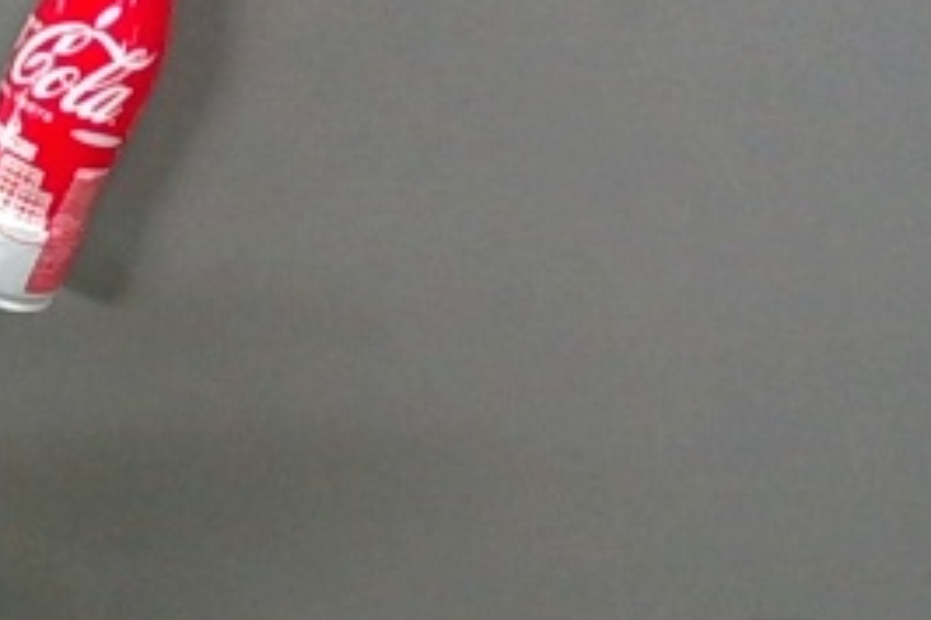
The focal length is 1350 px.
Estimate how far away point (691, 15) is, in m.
0.54
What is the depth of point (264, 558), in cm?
58.4
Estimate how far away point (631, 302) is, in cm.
56.1
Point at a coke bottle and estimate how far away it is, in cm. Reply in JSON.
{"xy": [92, 47], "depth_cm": 49.9}
